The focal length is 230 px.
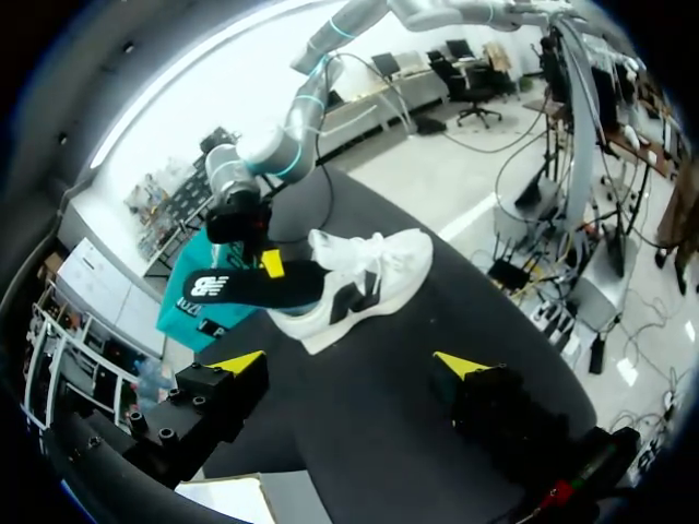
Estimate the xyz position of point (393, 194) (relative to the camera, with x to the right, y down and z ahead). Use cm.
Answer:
(38.8, -65.2, 196.2)

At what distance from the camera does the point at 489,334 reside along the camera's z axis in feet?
0.89

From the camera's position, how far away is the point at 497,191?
1.42 meters

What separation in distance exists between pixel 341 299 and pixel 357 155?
9.834ft

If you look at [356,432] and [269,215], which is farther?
[269,215]

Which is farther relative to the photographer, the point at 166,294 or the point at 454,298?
the point at 166,294

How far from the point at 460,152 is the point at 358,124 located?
1729mm

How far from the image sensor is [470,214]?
56.01 inches

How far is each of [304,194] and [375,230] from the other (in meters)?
0.44

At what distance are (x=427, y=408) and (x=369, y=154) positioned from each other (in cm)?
301.0

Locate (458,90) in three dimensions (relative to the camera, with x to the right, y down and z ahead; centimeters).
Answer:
(135.1, -222.9, 200.5)

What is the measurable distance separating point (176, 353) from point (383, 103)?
4458mm

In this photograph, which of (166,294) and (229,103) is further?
(229,103)

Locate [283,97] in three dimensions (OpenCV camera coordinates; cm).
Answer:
(-86.8, -221.6, 230.8)

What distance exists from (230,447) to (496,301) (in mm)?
551

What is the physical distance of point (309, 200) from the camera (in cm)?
77.2

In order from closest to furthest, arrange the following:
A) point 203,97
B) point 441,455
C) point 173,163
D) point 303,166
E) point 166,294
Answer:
point 441,455 < point 303,166 < point 166,294 < point 203,97 < point 173,163

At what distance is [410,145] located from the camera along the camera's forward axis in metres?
2.46

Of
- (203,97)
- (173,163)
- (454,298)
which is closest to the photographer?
(454,298)

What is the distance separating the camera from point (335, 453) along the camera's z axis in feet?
0.83

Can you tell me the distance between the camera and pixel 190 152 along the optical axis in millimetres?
2209

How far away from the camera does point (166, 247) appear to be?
238.7cm

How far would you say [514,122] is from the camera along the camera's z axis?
1.90 meters
